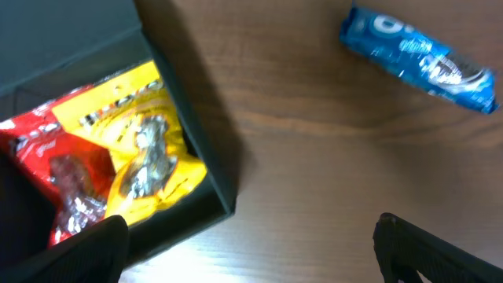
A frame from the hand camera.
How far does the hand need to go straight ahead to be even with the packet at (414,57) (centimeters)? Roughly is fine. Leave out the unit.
21
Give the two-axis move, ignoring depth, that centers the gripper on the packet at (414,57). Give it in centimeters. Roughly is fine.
18 right; 4 up
